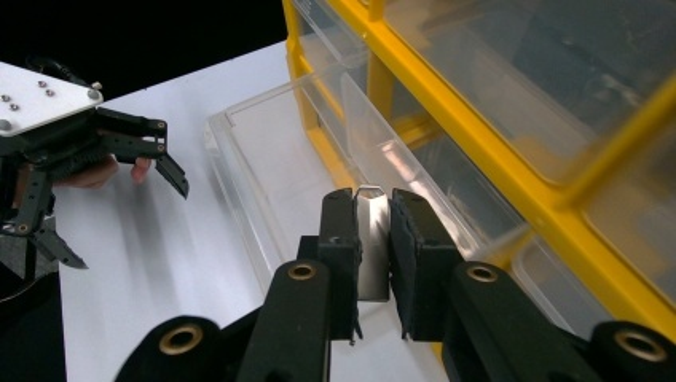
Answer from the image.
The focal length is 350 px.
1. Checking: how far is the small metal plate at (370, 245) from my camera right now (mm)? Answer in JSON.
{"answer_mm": 92}
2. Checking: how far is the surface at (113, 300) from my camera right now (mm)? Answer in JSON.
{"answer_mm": 324}
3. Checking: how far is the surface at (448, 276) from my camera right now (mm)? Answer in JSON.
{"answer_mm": 70}
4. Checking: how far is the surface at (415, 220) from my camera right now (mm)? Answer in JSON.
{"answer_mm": 80}
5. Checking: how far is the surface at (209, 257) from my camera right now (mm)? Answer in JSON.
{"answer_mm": 344}
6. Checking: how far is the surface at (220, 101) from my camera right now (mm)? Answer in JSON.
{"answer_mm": 459}
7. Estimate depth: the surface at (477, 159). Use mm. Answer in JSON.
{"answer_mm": 136}
